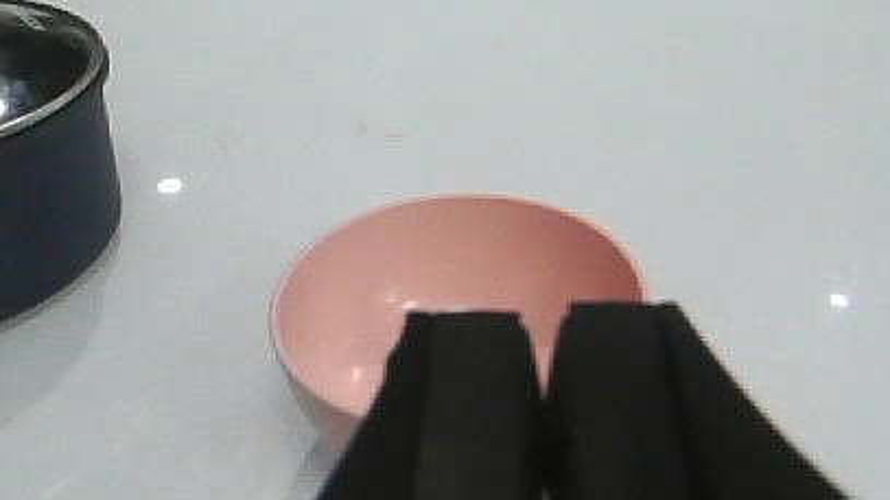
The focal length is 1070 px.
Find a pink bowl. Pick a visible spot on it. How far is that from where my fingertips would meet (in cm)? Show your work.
Where the fingertips would meet: at (545, 390), depth ~ 11.7 cm
Pink bowl: at (434, 252), depth ~ 43.8 cm
Forward = object depth - fingertip depth = 43.8 - 11.7 = 32.1 cm
Right of the fingertips ~ -3.7 cm
Down from the fingertips ~ 3.2 cm
Distance = sqrt(forward**2 + right**2 + down**2) = sqrt(32.1**2 + (-3.7)**2 + 3.2**2) = 32.5 cm
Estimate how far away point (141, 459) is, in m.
0.392
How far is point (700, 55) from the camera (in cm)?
71.6
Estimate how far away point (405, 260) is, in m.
0.431
